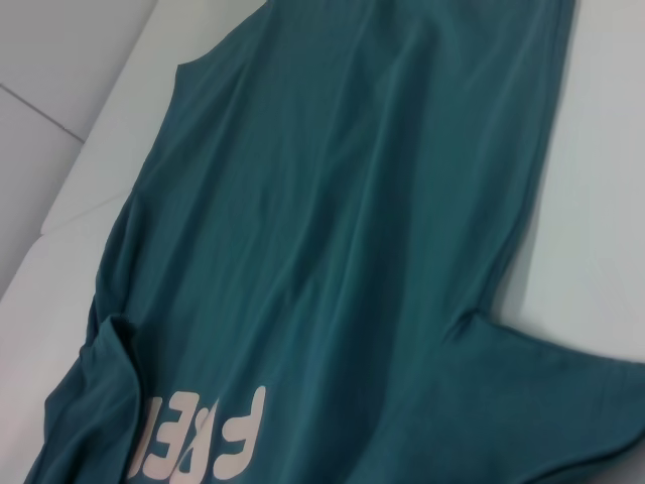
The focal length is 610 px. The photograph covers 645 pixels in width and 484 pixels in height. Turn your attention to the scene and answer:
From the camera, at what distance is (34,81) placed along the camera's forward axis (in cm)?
96.5

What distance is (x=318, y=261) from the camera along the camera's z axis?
363 millimetres

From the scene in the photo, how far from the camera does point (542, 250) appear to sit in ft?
0.837

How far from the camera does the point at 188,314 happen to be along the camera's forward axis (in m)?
0.448

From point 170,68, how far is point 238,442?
66.2 centimetres

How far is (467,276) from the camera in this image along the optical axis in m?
0.275

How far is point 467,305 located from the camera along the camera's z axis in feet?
0.868

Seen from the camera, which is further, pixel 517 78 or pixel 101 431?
pixel 101 431

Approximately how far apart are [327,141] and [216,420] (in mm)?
200

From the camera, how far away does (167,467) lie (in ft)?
1.199

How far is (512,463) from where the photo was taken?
217 millimetres

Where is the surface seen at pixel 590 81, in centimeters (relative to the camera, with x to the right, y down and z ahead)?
(12.1, -7.6, 28.5)

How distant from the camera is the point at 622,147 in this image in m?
0.254

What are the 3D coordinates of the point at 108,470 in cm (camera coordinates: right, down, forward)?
(-14.5, 14.8, 40.7)

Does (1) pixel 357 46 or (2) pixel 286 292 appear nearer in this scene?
(2) pixel 286 292

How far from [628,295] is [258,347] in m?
0.204

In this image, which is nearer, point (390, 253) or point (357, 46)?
point (390, 253)

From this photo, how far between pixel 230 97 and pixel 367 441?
422mm

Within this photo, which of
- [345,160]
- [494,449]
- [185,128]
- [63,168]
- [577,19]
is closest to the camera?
[494,449]

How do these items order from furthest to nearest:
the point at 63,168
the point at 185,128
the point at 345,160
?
1. the point at 63,168
2. the point at 185,128
3. the point at 345,160

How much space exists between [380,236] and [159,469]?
0.195 metres

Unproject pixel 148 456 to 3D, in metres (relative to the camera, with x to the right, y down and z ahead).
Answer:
(-0.112, 0.132, 0.386)

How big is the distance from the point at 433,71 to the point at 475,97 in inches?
1.96
